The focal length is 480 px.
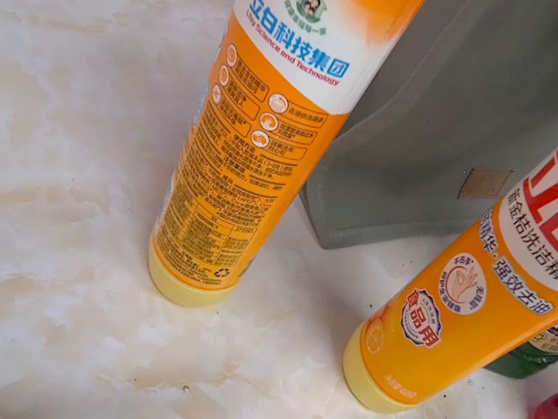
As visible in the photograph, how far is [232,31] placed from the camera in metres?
0.166

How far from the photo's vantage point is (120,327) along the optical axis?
238 mm

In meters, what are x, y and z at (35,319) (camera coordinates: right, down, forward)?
(-0.113, 0.049, 0.223)

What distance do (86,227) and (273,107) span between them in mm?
148

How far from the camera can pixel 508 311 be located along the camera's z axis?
0.622ft

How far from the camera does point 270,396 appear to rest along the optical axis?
24.8 cm

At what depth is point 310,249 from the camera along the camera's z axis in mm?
325

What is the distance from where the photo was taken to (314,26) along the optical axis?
14.5cm

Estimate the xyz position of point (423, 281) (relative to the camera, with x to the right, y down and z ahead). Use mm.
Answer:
(70, 33, 225)

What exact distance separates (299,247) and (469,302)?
0.139 metres

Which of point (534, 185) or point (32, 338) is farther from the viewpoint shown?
point (32, 338)

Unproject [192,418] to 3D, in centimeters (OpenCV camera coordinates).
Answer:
(-4.2, 9.5, 22.5)

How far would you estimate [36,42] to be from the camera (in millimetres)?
329

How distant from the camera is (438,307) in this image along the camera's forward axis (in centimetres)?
21.2

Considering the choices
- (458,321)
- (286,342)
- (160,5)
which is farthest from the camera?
(160,5)

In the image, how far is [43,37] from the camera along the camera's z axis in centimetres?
33.5

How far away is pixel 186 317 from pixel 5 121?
147mm

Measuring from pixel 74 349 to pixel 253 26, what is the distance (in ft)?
0.521

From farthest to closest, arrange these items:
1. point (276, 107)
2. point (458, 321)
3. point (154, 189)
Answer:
point (154, 189) → point (458, 321) → point (276, 107)

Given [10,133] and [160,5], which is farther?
[160,5]

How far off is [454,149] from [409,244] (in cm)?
7.4

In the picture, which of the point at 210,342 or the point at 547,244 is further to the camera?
the point at 210,342
